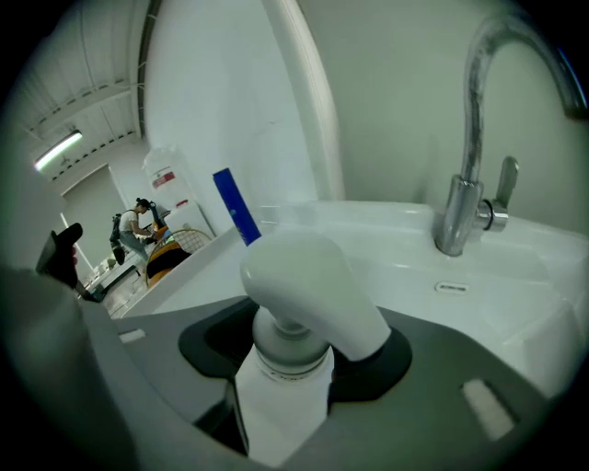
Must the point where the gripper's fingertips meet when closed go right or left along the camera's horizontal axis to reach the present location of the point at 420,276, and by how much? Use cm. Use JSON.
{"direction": "right", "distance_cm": 17.6}

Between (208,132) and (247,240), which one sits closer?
(247,240)

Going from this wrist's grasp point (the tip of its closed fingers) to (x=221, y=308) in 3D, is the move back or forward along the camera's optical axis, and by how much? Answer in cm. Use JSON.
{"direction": "back", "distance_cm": 4.3}

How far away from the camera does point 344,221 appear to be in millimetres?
274

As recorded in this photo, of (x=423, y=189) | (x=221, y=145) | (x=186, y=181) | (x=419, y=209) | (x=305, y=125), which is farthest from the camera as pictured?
(x=186, y=181)

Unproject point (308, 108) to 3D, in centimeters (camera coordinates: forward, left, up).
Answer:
(23.3, -2.6, 25.6)

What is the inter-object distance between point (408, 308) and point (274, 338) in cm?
16.1

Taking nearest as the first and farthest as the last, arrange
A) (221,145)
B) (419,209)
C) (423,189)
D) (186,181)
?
(419,209) < (423,189) < (221,145) < (186,181)

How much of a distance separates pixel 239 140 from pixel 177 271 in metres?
0.387

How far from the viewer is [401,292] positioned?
0.147 metres

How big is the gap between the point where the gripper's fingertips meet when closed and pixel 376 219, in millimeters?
216

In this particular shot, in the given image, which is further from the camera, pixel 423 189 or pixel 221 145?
pixel 221 145

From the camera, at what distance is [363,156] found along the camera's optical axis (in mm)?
323

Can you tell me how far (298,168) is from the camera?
0.295 meters

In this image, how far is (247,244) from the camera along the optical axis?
27.6 cm

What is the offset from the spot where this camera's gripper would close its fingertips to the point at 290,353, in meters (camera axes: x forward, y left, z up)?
(-0.042, -0.004, -0.018)

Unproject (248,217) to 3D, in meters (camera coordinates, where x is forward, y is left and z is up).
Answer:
(0.247, 0.089, 0.025)

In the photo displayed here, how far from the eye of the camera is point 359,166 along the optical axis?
343 millimetres

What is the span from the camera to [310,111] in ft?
0.780

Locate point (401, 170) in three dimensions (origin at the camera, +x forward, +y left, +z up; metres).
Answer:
(0.284, -0.265, 0.152)

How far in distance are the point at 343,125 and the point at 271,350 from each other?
0.443 metres

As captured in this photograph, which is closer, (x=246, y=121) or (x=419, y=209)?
(x=419, y=209)

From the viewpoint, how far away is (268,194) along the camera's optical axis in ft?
1.317

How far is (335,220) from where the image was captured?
285mm

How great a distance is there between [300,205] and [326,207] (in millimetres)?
66

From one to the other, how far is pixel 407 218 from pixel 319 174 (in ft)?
0.650

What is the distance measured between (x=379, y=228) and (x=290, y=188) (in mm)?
225
